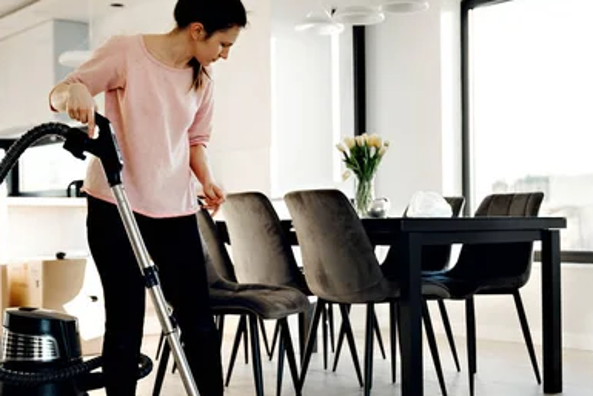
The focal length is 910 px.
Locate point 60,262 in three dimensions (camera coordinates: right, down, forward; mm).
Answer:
(-1269, 351, 4995)

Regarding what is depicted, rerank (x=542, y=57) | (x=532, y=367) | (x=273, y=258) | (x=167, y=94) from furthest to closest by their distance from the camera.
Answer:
(x=542, y=57)
(x=532, y=367)
(x=273, y=258)
(x=167, y=94)

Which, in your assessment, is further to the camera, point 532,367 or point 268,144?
point 268,144

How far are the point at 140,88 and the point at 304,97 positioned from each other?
346 centimetres

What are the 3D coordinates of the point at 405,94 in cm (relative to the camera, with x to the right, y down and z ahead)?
(72, -68, 604)

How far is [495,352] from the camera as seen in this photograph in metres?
4.80

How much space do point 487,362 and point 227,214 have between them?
159 centimetres

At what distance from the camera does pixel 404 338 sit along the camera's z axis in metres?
3.14

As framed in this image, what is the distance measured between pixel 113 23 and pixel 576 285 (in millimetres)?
4224

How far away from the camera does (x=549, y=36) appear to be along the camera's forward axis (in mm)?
5456

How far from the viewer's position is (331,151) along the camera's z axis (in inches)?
238

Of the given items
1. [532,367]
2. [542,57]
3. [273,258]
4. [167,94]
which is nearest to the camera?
[167,94]

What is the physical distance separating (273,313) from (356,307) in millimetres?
3157

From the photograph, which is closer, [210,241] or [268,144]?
[210,241]

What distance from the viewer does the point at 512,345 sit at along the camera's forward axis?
5.04 meters

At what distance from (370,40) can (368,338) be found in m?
3.45

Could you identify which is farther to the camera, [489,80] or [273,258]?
[489,80]

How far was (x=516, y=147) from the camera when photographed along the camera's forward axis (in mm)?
5631

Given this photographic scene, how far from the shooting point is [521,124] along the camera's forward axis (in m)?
5.61

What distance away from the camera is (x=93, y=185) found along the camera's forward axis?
2530 mm

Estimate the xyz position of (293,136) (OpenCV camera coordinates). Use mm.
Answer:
(-18, -392, 5860)

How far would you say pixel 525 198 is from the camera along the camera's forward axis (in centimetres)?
399

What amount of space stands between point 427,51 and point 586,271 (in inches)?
71.1
